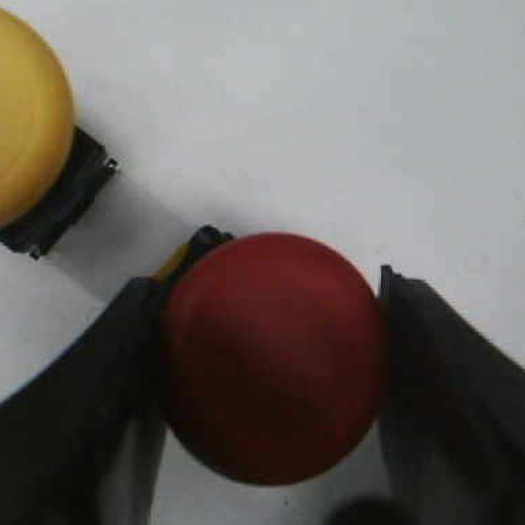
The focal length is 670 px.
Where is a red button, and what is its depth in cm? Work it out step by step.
Location: (274, 329)
Endpoints: (274, 233), (274, 484)
Size in pixels = 484 - 233 = 251 px
Physical size ≈ 3.8 cm
Depth = focal length · physical size / size in pixels = 670 · 3.8 / 251 = 10.1 cm
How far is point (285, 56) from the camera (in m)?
0.19
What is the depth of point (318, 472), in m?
0.10
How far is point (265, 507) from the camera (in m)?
0.17
